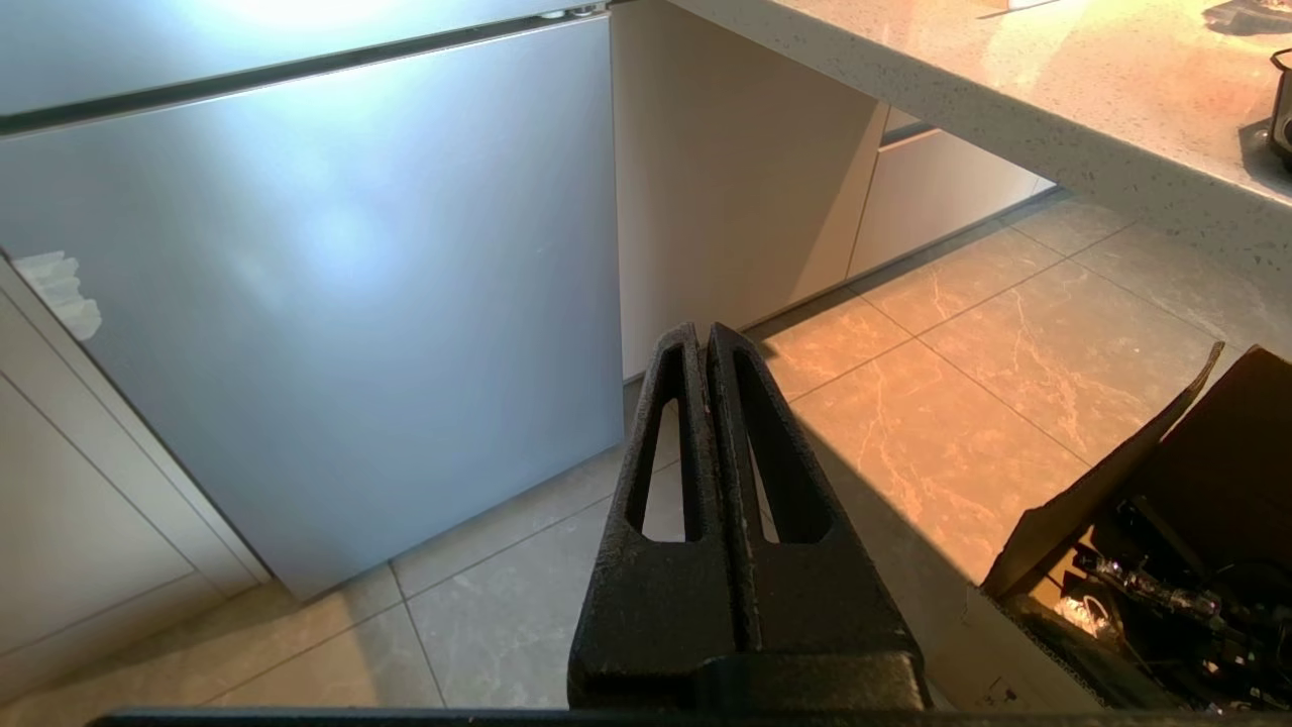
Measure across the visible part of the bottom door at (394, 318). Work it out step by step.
True size ≈ 60.6 cm
Endpoints: (111, 376), (617, 274)
Apparent size = √((617 - 111)² + (376 - 274)²) = 516 px
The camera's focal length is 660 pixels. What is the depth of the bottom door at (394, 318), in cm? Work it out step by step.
Distance from the camera = focal length × true size / apparent size = 660 × 60.6 / 516 = 77.5 cm
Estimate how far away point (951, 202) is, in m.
1.55
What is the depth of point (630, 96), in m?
0.89
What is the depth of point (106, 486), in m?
0.83
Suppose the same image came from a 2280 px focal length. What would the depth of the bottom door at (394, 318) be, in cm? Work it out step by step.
Distance from the camera = focal length × true size / apparent size = 2280 × 60.6 / 516 = 267.8 cm
